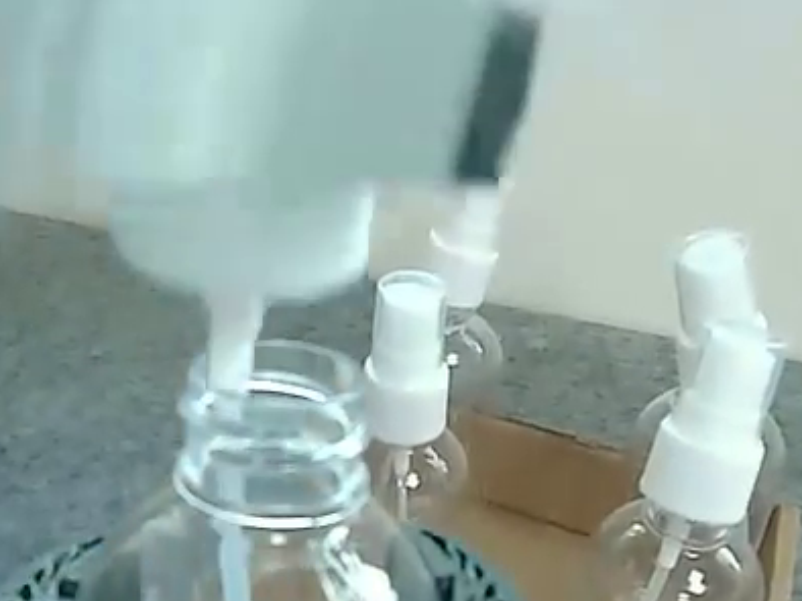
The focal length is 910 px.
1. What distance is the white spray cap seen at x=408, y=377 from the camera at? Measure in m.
approx. 0.229 metres
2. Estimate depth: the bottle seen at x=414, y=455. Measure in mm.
approx. 243 millimetres
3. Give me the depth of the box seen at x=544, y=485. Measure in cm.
approx. 34.2 centimetres
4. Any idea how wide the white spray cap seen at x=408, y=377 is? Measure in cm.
approx. 1.8 centimetres
